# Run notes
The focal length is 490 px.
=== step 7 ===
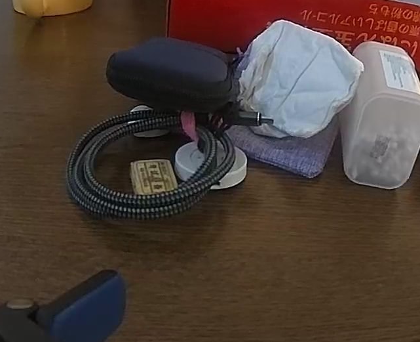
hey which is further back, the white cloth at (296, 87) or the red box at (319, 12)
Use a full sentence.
Seen from the camera, of the white cloth at (296, 87) and the red box at (319, 12) the further one is the red box.
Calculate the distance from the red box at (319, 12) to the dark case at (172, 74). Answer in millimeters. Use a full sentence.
The red box at (319, 12) and the dark case at (172, 74) sit about 218 mm from each other.
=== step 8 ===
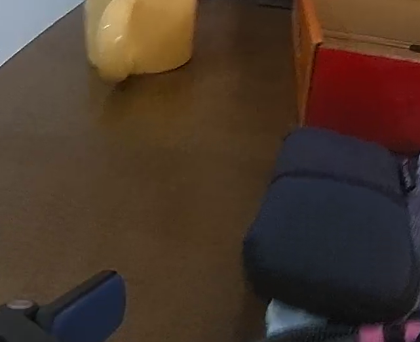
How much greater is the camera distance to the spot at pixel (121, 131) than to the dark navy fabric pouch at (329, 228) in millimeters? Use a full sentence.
Along the viewing axis, the spot at pixel (121, 131) lies beyond the dark navy fabric pouch at (329, 228) by 134 mm.
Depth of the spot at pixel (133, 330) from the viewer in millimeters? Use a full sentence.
By my estimate, the spot at pixel (133, 330) is 201 mm from the camera.
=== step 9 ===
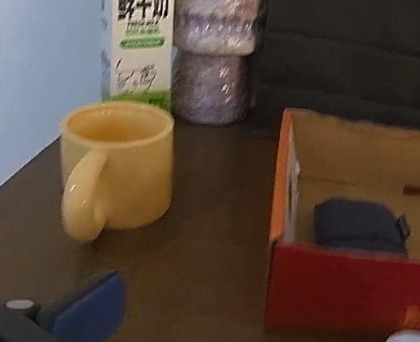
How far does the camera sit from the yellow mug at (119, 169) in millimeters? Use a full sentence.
The photo places the yellow mug at (119, 169) at a depth of 372 mm.
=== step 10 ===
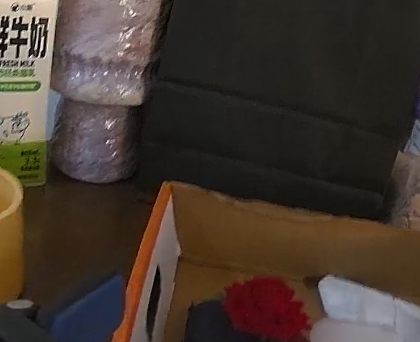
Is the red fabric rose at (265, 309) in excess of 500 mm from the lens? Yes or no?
no
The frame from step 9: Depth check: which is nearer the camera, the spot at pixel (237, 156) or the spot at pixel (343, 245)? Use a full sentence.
Of the spot at pixel (237, 156) and the spot at pixel (343, 245), the shallower in depth is the spot at pixel (343, 245).
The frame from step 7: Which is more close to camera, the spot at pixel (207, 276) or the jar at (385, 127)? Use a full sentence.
The spot at pixel (207, 276) and the jar at (385, 127) differ in depth, and the closer of them is the spot at pixel (207, 276).
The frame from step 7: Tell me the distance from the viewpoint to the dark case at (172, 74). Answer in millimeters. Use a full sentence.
The dark case at (172, 74) sits 257 mm from the camera.
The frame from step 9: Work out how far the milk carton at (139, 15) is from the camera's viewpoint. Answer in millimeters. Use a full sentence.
The milk carton at (139, 15) appears at a camera distance of 519 mm.
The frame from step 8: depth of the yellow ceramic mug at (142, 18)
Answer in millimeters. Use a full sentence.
The yellow ceramic mug at (142, 18) sits 367 mm from the camera.
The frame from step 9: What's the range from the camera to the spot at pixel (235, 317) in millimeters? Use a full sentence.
Relative to the camera, the spot at pixel (235, 317) sits at a depth of 319 mm.
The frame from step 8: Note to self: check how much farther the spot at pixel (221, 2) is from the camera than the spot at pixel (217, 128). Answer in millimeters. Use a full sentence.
The spot at pixel (221, 2) is farther from the camera than the spot at pixel (217, 128) by 248 mm.
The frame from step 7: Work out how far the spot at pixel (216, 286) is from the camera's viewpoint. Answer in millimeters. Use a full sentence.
The depth of the spot at pixel (216, 286) is 214 mm.
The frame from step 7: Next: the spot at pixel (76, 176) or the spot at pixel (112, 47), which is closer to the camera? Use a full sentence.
Of the spot at pixel (76, 176) and the spot at pixel (112, 47), nearest the camera position is the spot at pixel (76, 176).
